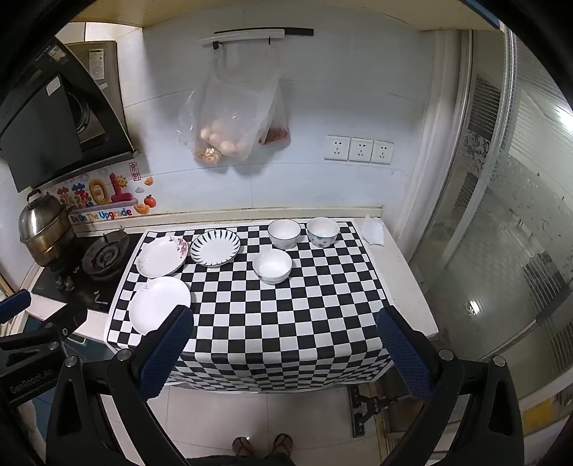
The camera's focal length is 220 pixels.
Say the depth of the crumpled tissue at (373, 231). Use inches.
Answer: 30.3 inches.
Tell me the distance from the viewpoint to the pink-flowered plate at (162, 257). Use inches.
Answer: 27.2 inches.
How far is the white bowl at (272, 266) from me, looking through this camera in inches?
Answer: 25.1 inches.
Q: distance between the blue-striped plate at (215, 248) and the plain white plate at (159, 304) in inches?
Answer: 10.7 inches.
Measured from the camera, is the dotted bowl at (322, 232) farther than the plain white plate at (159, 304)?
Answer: Yes.
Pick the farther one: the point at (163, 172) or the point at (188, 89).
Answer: The point at (163, 172).
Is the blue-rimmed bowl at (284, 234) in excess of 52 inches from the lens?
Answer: No.
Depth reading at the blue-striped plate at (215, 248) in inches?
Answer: 28.8 inches.
